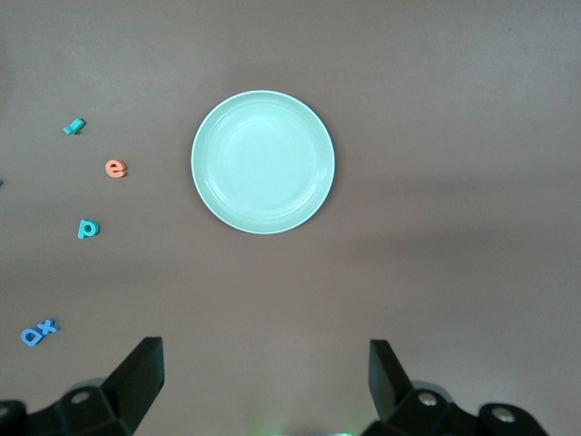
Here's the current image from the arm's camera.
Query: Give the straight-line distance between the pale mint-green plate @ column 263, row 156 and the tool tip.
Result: 14.7 inches
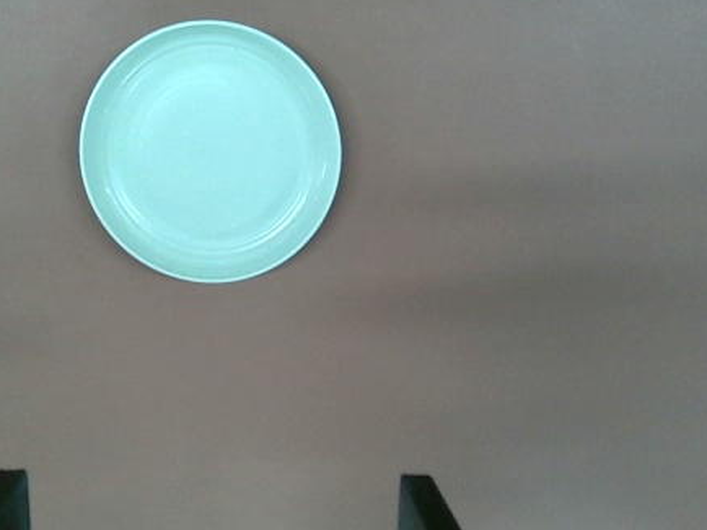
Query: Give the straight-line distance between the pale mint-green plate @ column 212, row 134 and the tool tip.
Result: 14.4 inches
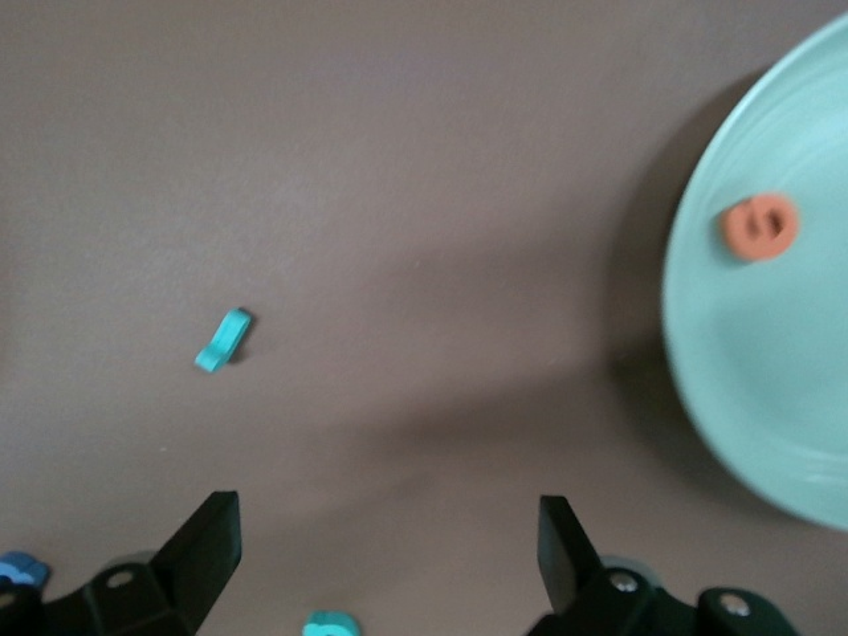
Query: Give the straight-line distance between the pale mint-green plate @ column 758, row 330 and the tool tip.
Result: 6.3 inches
